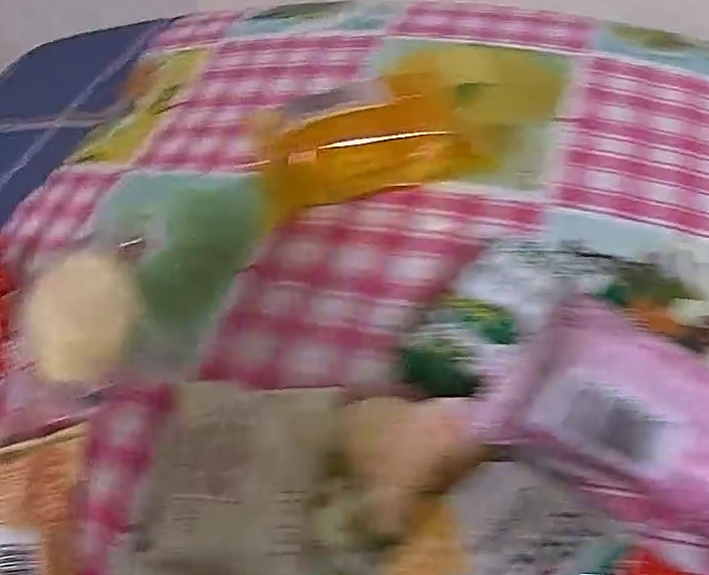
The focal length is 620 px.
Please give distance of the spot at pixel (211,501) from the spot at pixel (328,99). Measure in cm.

about 17.6 cm

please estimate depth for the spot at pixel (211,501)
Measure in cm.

about 19.5 cm

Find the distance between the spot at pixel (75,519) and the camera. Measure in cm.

about 22.3 cm

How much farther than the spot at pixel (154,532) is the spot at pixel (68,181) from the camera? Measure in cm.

about 18.2 cm

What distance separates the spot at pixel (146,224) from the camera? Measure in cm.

about 32.4 cm

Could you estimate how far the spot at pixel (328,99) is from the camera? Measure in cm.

about 27.3 cm

